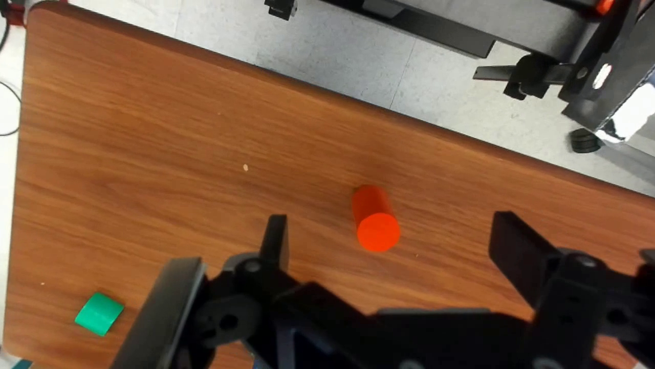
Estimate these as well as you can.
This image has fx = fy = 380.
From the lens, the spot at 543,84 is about 363 millimetres away.
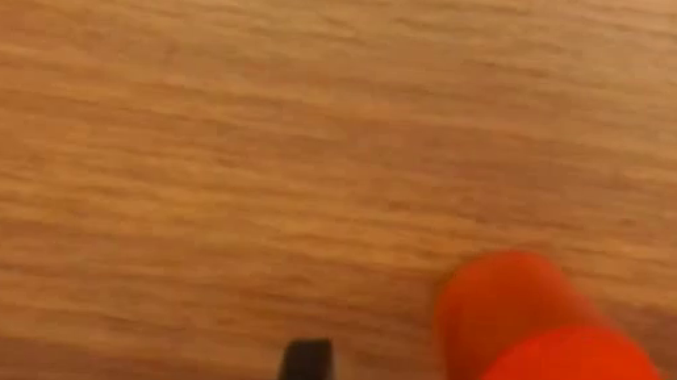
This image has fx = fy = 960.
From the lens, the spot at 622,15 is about 178 millimetres away.
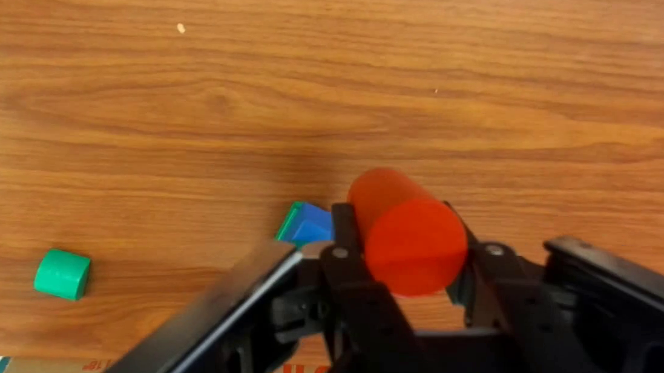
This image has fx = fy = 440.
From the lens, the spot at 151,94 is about 282 millimetres away.
